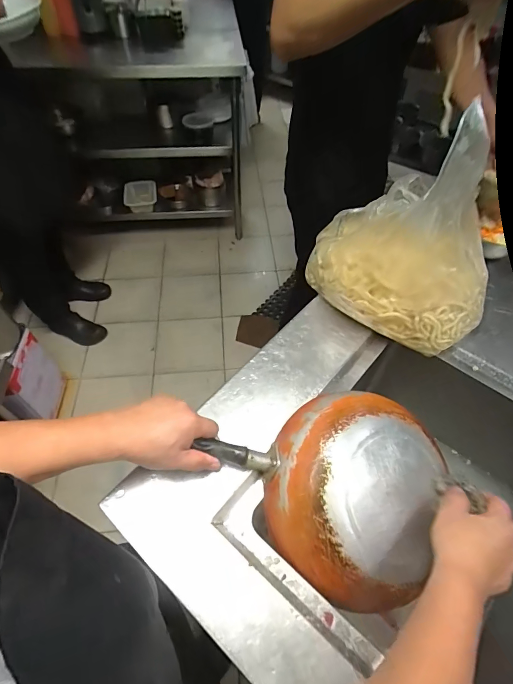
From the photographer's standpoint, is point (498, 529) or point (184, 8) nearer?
point (498, 529)

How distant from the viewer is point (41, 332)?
1648 mm

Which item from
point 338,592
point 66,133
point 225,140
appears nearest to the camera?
point 338,592

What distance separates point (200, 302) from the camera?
6.060ft

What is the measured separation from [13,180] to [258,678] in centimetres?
147.3

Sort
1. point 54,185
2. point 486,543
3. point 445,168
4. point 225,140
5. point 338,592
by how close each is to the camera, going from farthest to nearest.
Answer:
point 225,140, point 54,185, point 445,168, point 338,592, point 486,543

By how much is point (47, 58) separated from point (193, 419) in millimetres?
1667

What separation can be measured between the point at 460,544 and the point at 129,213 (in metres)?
2.02

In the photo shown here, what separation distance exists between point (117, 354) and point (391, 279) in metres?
1.36

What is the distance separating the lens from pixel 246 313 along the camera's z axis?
1799mm

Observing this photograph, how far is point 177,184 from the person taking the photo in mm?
2034

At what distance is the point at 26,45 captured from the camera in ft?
4.37

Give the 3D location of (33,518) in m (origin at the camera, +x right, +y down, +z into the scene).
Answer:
(-0.130, 0.103, 0.216)

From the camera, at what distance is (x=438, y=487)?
467 mm

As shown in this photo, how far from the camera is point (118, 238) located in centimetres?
210.9

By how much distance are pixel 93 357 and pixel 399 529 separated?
1.52 metres

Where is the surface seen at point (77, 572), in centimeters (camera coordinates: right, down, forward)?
(-11.2, 14.4, 23.0)

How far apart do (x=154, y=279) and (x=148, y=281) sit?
31mm

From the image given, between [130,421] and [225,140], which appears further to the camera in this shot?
[225,140]

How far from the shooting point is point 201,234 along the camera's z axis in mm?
2214

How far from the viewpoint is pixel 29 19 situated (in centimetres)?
93.8

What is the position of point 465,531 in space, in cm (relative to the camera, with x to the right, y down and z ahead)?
(22.2, 20.1, 39.1)

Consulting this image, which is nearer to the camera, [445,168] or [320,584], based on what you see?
[320,584]
